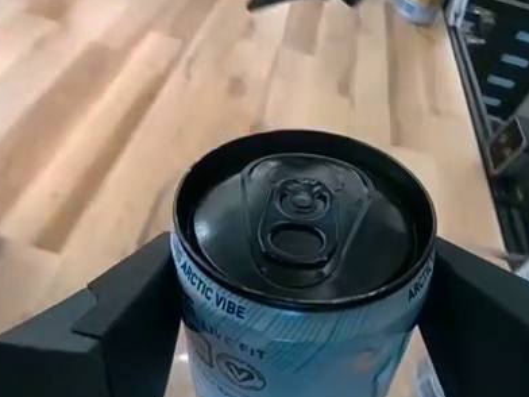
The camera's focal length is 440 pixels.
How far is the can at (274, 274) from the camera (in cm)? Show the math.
Real span: about 4.8 cm
Edges: (178, 274), (431, 274)
Span in the image = 431 - 178 = 253 px
Depth = focal length * real span / span in the image = 440 * 4.8 / 253 = 8.3 cm
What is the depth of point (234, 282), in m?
0.076
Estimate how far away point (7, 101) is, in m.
0.354
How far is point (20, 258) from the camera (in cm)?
26.8
